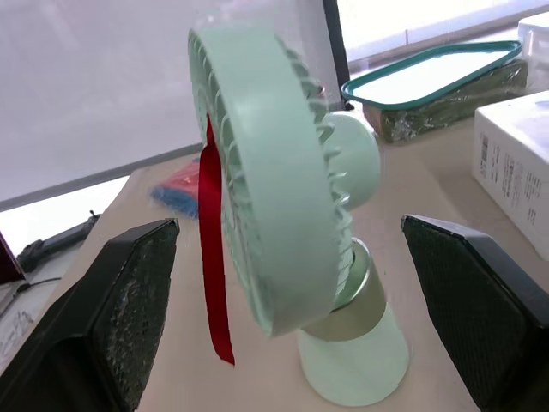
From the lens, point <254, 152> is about 8.3 cm away.
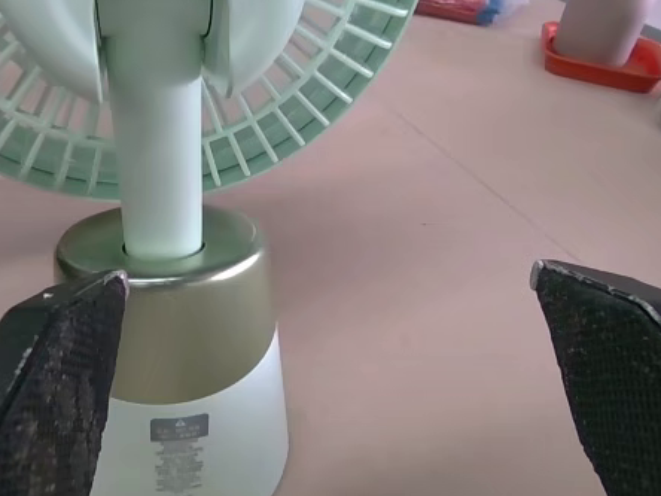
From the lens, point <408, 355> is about 25.2 cm away.
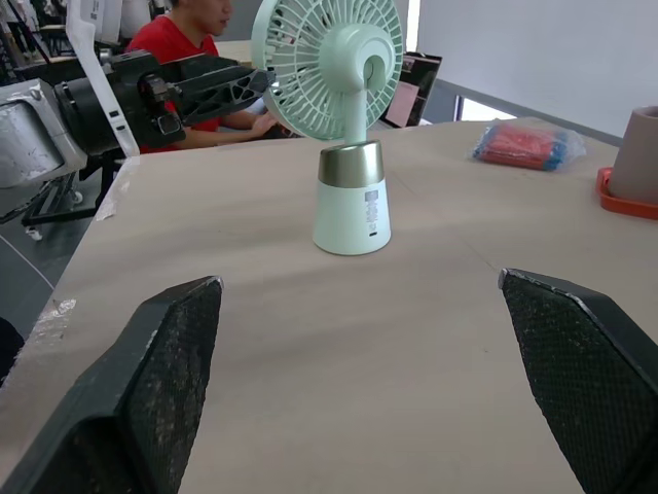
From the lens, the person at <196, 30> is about 109.5 cm away.
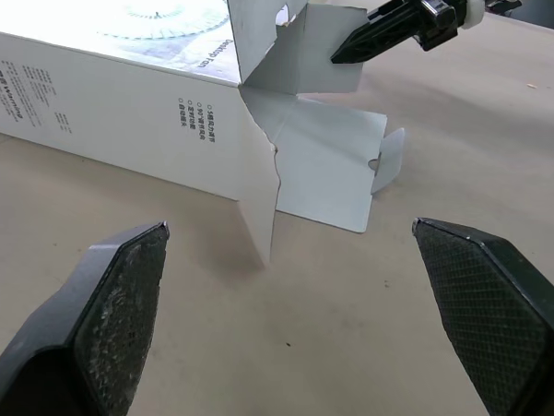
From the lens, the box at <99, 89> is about 20.9 cm away.
